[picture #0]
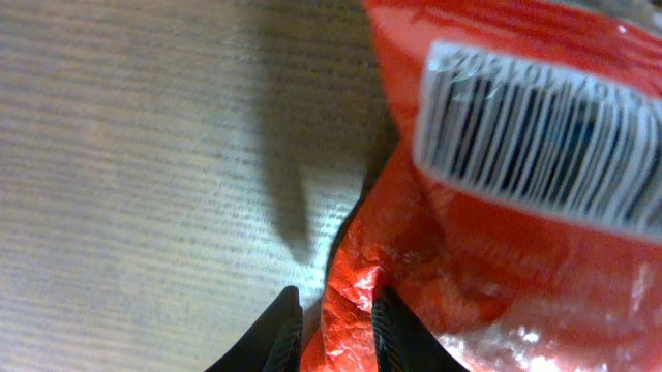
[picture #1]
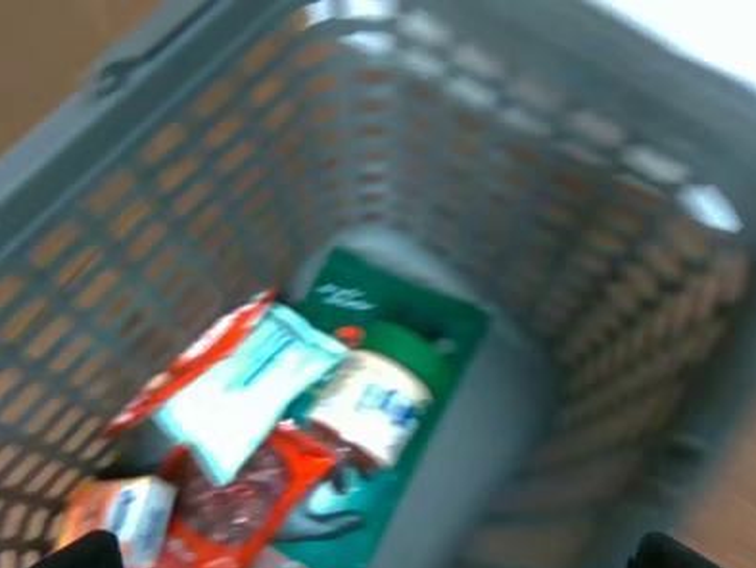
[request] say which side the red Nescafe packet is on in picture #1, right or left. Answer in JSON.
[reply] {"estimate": "left"}
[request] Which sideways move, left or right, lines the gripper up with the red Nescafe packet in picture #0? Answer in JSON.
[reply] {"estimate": "right"}
